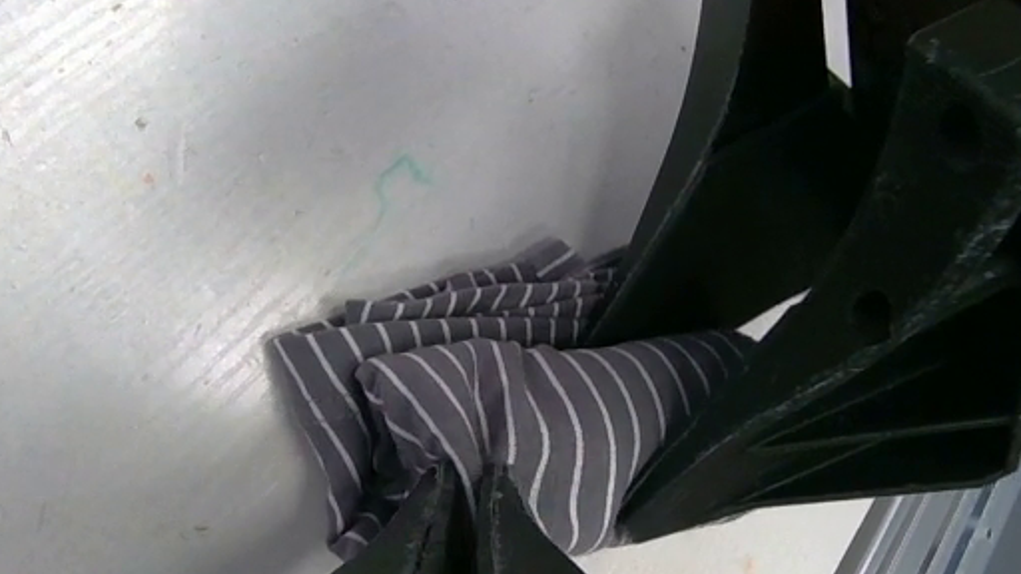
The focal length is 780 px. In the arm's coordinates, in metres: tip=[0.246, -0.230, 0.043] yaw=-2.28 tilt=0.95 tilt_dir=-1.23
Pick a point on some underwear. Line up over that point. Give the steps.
Underwear: pixel (555, 417)
Where the gripper would land: (416, 452)
Error right in the image ~ 0.017 m
Error up in the image ~ 0.009 m
Image right, in the arm's axes = (cos(yaw), sin(yaw)) = (cos(-2.28), sin(-2.28)) = (-0.651, -0.759)
Image up, in the arm's axes = (-sin(yaw), cos(yaw)) = (0.759, -0.651)
Move = error right * image right + error up * image up = 0.017 * (-0.651, -0.759) + 0.009 * (0.759, -0.651) = (-0.004, -0.019) m
Goal = tip + move = (0.246, -0.230) + (-0.004, -0.019) = (0.242, -0.249) m
Distance to move = sqrt((-0.004)**2 + (-0.019)**2) = 0.019 m
Already lined up (within 0.02 m)? 0.019 < 0.02, so yes
